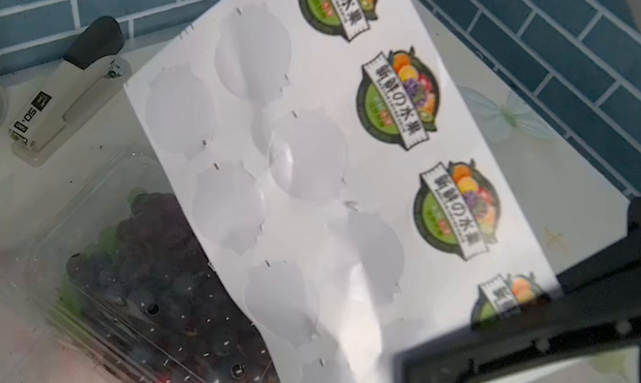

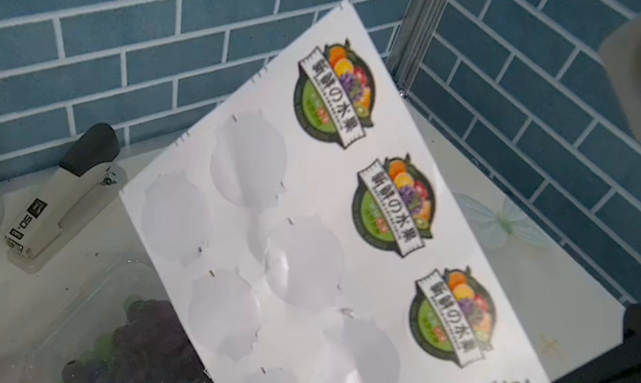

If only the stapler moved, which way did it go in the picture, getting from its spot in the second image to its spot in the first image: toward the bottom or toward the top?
toward the top
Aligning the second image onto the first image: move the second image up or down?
up
